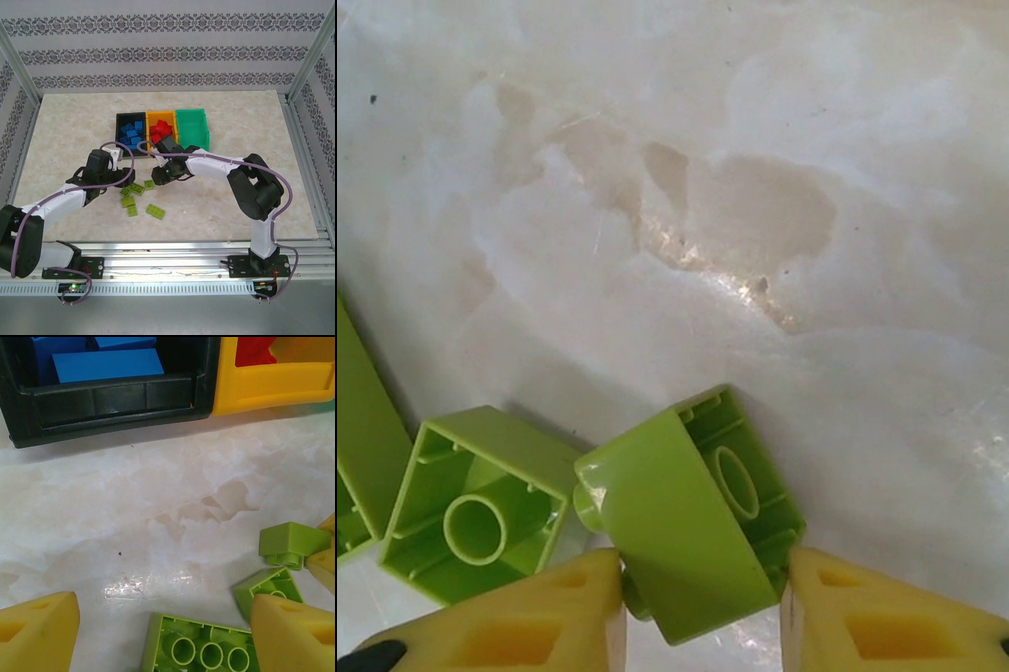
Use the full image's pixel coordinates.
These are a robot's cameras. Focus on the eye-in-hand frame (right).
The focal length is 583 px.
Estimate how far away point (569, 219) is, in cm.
12.0
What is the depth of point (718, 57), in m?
0.110
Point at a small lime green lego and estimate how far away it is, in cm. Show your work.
Location: (685, 524)
Opposite edges: (641, 424), (747, 616)
Apparent span = sqrt((747 - 641)**2 + (616 - 424)**2) = 219 px
True span ~ 3.1 cm
Distance = focal length * true span / apparent span = 583 * 3.1 / 219 = 8.3 cm
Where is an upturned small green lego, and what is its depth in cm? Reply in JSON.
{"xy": [470, 510], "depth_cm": 10.8}
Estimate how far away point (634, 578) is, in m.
0.086
